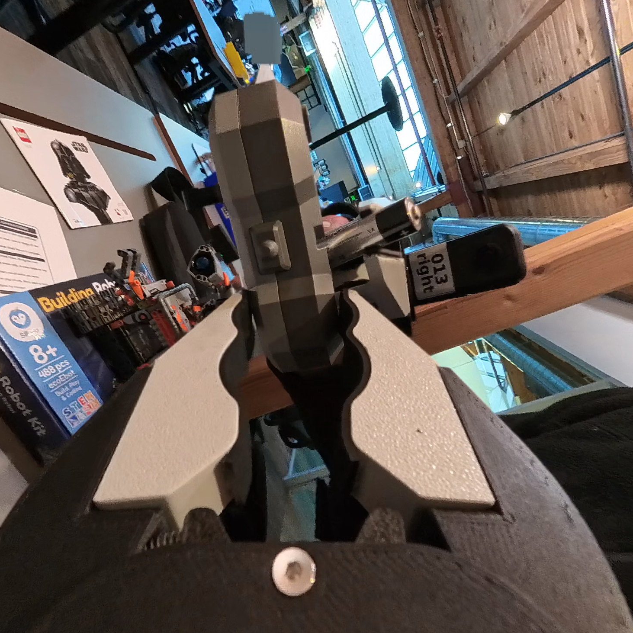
So how far is the blue robot kit box at pixel 29,364 from the small brick-built model at pixel 150,306 in inches?
Answer: approx. 5.4 inches
So how far is point 278,507 from point 217,438 in inches?
Answer: approx. 109.6 inches
So how far is point 412,441 from point 233,310 in inches?
Answer: approx. 2.8 inches
So how far is point 105,60 from point 51,353 in inches?
Answer: approx. 130.3 inches
Depth-wise, point 278,507 or the small brick-built model at pixel 150,306: which comes first?
Answer: the small brick-built model at pixel 150,306
What's the z-distance of point 51,353 from the camera in inches?
Answer: approx. 14.8 inches
